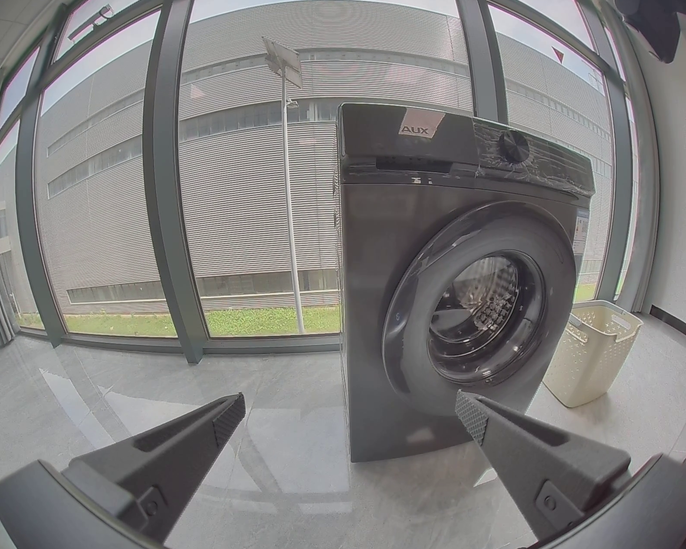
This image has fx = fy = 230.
Where along the depth axis is point (275,482), counting from the camera in centimetres?
46.6
Pick the farther one: point (222,216) or point (350,340).
point (222,216)
Let me know whether point (169,342) is farther from the camera than 51 cm. Yes or no?
yes
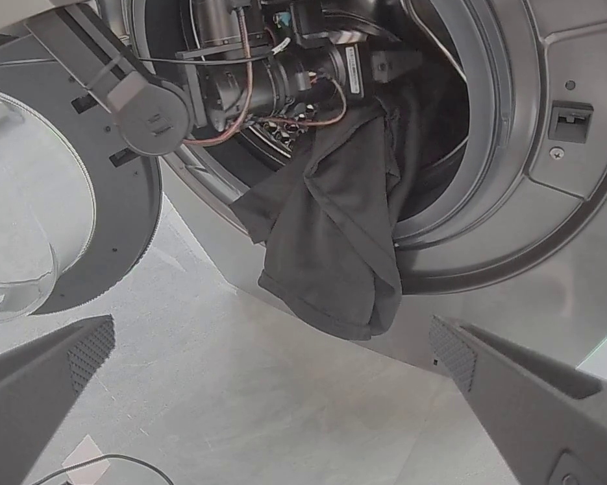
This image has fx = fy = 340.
Where along the depth axis is point (470,172), counting from the camera in centimetres?
20.6
Pick the farther one: point (178,310) or point (331,271).
point (178,310)
Let me know whether point (376,258) is farther from the camera than 20 cm. Yes or no?
yes
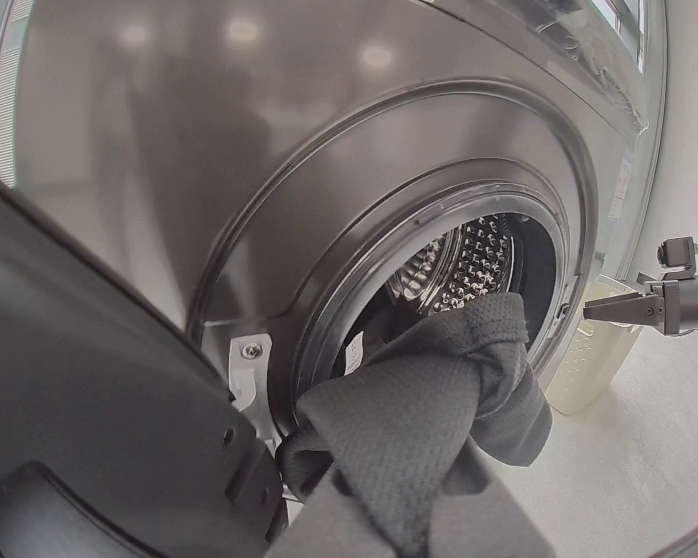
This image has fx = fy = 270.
Where along the depth axis is point (217,24), counting from the camera in centimetres?
7.5
Pick the farther one: point (513,73) or point (627,146).
point (627,146)
Let me know whether point (550,75) is farther from the camera than 6.2 cm. Yes or no?
yes
